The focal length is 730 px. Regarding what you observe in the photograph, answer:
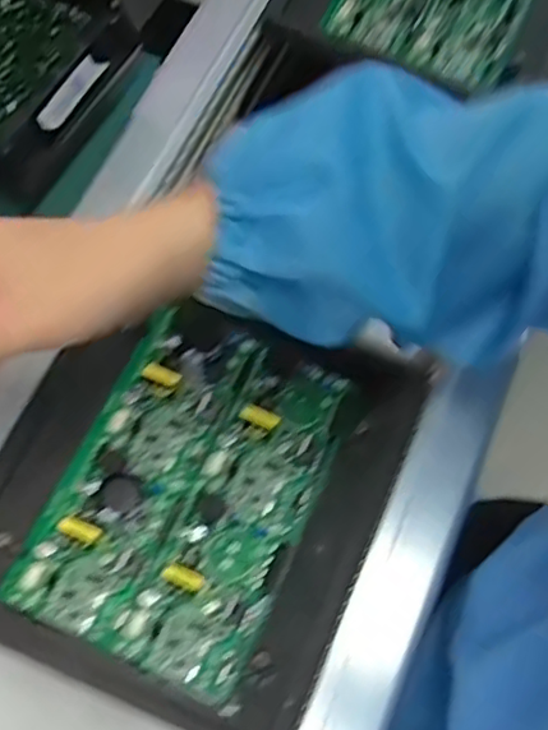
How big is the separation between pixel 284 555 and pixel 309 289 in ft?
0.617

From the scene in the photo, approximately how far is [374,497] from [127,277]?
22.6 centimetres

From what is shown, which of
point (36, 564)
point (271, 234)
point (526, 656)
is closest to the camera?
point (271, 234)

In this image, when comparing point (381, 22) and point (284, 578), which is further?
point (381, 22)

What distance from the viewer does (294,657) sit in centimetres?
41.4

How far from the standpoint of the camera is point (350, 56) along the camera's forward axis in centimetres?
62.4

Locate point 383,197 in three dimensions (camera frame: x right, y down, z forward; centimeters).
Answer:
(4.9, -7.3, 33.0)

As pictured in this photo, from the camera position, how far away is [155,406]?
47.8 centimetres

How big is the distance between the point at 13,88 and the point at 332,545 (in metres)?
0.373

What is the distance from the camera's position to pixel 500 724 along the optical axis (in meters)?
0.349

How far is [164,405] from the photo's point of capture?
1.558 feet

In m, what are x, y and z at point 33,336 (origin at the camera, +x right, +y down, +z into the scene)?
(-0.102, -0.011, 0.313)

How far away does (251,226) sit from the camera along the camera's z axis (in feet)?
1.037

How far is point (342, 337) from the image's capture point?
36.5cm

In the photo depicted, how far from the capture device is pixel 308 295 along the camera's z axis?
1.100 feet

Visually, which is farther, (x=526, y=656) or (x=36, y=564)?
(x=36, y=564)

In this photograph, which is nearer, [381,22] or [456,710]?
[456,710]

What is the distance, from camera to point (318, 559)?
1.457ft

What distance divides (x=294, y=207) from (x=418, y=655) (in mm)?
312

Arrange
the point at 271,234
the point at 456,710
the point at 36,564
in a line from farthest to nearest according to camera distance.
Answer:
the point at 36,564
the point at 456,710
the point at 271,234

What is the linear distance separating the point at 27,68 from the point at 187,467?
11.70 inches

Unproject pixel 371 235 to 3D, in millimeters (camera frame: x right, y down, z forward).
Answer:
(43, -57, 330)

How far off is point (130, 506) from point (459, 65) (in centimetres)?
43.9
